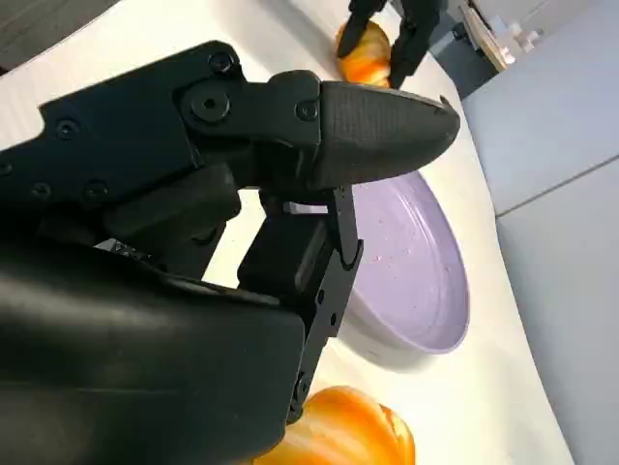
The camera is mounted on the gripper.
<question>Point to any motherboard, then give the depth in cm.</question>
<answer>No motherboard in this image</answer>
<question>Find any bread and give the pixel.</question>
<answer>(367, 53)</answer>
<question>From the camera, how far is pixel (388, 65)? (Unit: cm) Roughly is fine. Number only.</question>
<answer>41</answer>
